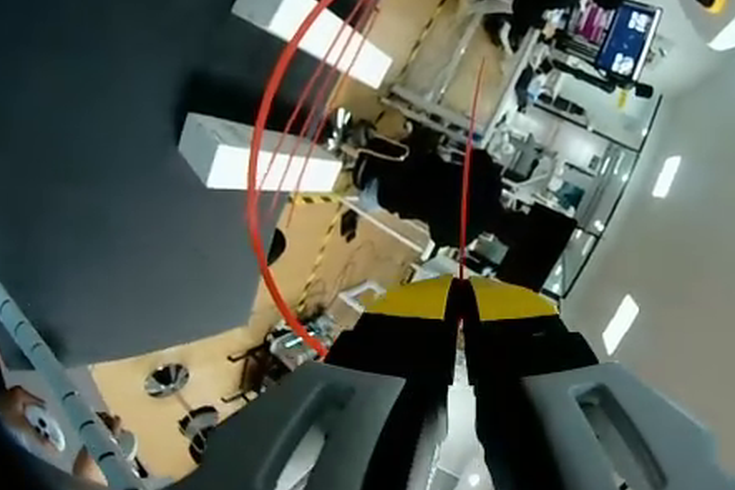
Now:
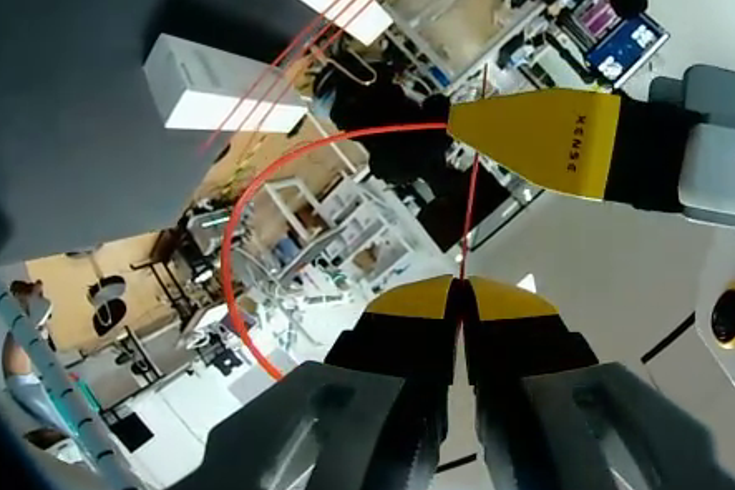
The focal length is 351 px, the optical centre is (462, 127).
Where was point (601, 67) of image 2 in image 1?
[614, 67]
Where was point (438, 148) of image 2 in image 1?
[493, 197]
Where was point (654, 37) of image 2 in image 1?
[649, 18]
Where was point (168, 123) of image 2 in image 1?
[209, 182]
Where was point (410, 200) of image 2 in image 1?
[488, 271]
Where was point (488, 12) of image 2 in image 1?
[494, 65]
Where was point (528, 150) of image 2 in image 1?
out of view
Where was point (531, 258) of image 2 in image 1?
[623, 280]
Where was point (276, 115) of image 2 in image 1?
[312, 172]
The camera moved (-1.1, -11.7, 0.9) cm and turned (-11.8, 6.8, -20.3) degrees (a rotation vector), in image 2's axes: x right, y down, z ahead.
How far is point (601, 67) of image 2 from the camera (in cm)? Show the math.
Match in image 1: (614, 67)
Lens distortion: too large to triangulate
Depth by eye ≈ 233.3 cm
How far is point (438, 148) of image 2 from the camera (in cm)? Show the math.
Match in image 1: (493, 197)
Lens distortion: small
Without the rotation = (493, 197) rotated by (11.8, -6.8, 20.3) degrees = (439, 124)
Shift in y = 124 - 148 = -24 px
Pixels from centre = 124 - 127 = -3 px
Depth = (focal length · move down - pixels from centre · move ahead) / shift = (351 · (-11.7) - (-3) · 0.9) / (-24) = (-4106.7 - (-2.7)) / (-24) = -4104 / (-24) = 171.0 cm
